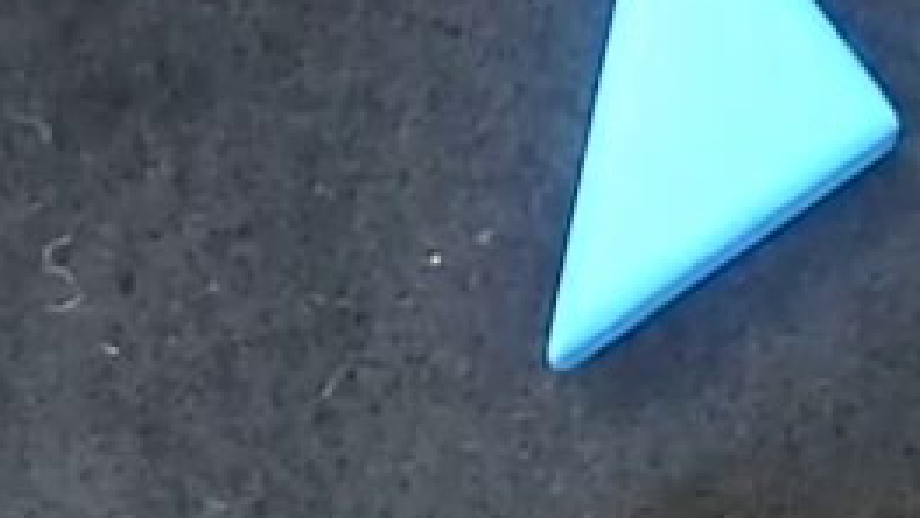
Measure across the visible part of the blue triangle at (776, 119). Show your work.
Physical size ~ 2.4 cm
Edge pixels: (597, 85), (893, 142)
Apparent size = sqrt((893 - 597)**2 + (142 - 85)**2) = 301 px
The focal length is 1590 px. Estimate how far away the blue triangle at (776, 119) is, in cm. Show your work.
Depth = focal length * physical size / apparent size = 1590 * 2.4 / 301 = 12.7 cm
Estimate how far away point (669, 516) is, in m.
0.133
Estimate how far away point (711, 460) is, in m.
0.133
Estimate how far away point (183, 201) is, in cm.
13.8
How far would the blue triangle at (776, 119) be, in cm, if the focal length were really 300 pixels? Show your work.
Depth = focal length * physical size / apparent size = 300 * 2.4 / 301 = 2.4 cm
